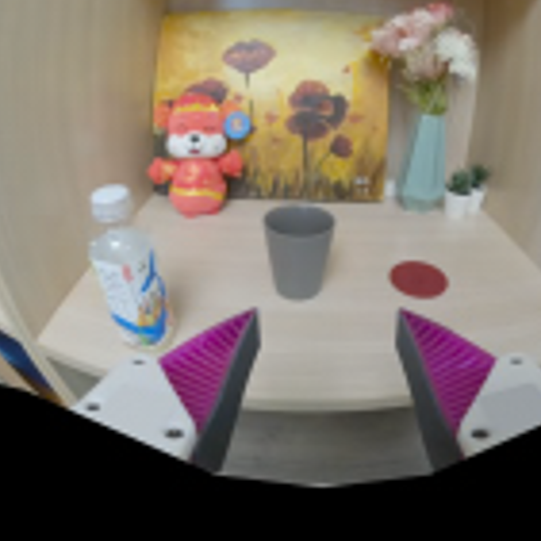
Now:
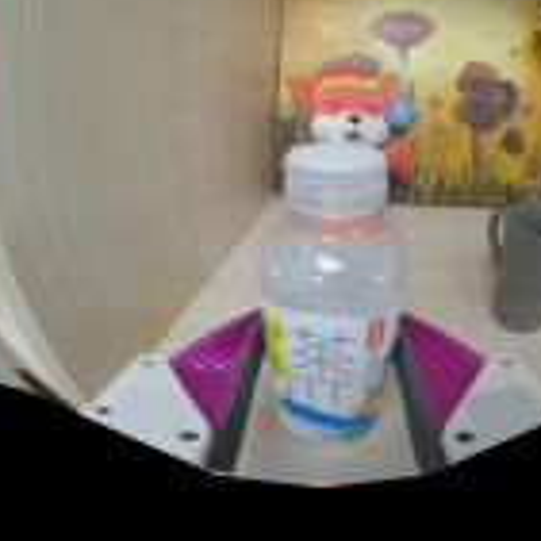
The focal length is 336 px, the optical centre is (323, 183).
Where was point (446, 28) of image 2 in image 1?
[286, 53]
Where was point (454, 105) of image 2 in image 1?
[287, 118]
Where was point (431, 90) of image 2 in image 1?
[268, 106]
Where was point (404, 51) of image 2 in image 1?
[249, 75]
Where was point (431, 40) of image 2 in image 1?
[272, 64]
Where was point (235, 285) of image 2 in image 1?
hidden
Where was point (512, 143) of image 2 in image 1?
[339, 148]
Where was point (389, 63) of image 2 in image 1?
[235, 86]
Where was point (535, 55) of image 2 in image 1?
[368, 70]
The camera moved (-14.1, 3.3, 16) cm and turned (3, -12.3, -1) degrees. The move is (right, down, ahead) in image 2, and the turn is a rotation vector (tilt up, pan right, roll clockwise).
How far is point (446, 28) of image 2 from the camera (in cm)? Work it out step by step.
In image 1: (286, 53)
Lens distortion: too large to triangulate
Estimated depth ≈ 50.1 cm
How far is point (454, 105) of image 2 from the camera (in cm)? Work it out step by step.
In image 1: (287, 118)
Lens distortion: too large to triangulate
Estimated depth ≈ 51.2 cm
